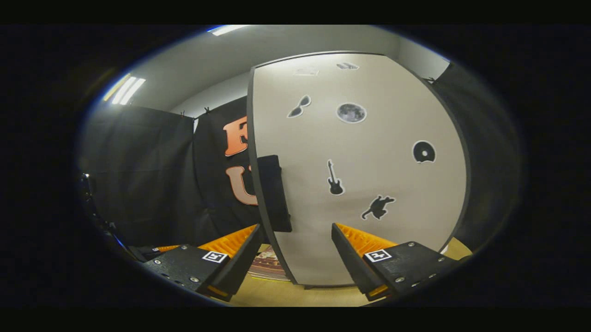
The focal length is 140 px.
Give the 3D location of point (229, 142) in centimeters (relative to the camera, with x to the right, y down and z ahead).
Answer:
(-47.5, -28.5, 89.4)

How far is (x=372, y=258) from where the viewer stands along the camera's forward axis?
0.063m

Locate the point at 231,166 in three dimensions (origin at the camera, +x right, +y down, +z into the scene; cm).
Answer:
(-46.4, -9.0, 93.3)

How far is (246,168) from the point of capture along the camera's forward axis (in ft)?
3.111

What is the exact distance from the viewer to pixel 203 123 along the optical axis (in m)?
0.806

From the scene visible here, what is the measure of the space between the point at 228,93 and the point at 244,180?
834mm

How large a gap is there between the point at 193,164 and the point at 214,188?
0.286m

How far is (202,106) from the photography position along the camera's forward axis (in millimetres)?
771

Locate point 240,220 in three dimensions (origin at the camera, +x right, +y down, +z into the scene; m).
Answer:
(-0.447, 0.402, 1.022)

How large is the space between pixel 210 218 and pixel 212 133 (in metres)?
0.784

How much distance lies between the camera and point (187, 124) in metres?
0.768

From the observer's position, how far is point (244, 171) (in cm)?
94.0

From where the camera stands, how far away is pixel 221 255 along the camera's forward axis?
0.069 metres

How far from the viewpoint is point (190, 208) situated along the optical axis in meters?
0.904

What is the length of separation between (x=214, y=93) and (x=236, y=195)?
0.994 meters

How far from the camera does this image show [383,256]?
0.199ft
